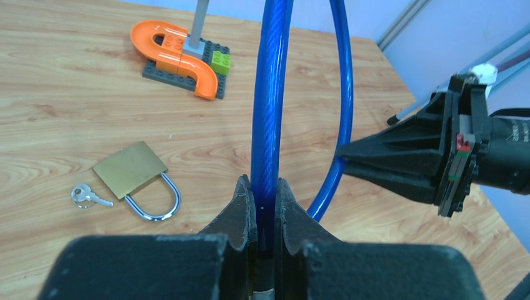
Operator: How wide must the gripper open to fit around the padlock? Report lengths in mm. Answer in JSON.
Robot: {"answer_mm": 61}
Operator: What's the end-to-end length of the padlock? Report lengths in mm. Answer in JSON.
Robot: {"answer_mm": 100}
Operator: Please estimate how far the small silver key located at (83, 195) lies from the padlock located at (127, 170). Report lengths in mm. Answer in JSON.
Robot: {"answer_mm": 51}
